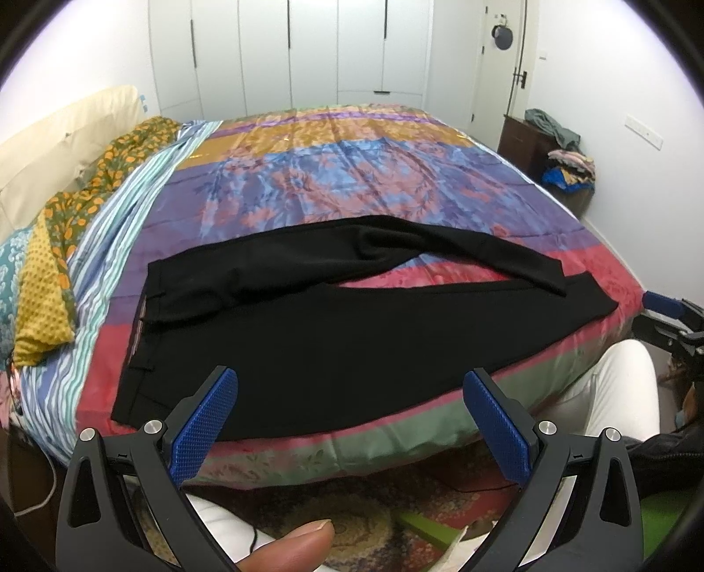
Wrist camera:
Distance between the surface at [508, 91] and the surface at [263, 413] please approximately 324.5 cm
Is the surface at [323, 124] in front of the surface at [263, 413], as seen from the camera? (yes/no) no
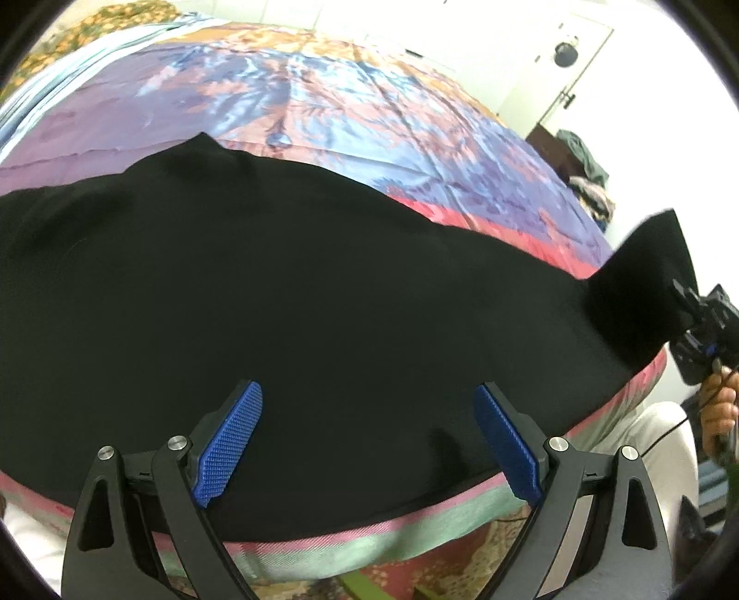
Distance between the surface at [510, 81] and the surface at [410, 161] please approximately 308.3 cm
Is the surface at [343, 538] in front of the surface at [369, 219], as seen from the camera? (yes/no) yes
